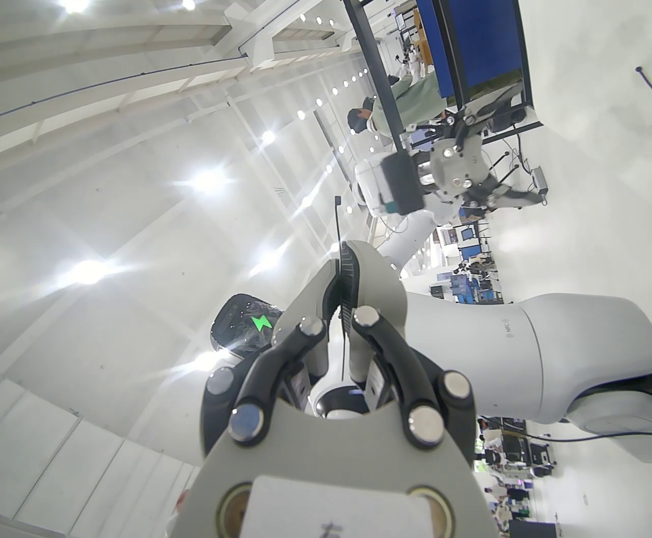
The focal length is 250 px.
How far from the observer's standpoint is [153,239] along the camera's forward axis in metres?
2.729

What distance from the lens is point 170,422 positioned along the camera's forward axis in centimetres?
263.1

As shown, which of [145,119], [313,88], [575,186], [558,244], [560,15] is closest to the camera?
[560,15]

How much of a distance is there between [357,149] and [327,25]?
281.4 cm

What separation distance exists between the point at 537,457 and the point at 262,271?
5.176m

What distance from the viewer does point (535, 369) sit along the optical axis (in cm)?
39.2

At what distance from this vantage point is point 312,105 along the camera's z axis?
5446mm

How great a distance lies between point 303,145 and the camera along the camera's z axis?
5.052 metres

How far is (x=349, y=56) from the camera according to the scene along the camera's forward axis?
21.154ft

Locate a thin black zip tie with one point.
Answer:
[337, 224]

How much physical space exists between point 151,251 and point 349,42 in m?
6.510

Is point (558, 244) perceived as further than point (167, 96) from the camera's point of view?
No

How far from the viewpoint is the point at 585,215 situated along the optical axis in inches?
64.16

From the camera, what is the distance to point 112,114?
99.78 inches

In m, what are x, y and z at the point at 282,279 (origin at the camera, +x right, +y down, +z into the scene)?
(-0.909, 0.380, 4.208)

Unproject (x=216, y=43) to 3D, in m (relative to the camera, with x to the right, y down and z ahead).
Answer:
(-2.087, -3.670, 3.897)

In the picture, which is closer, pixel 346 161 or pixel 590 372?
pixel 590 372

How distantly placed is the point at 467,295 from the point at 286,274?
11.320 ft
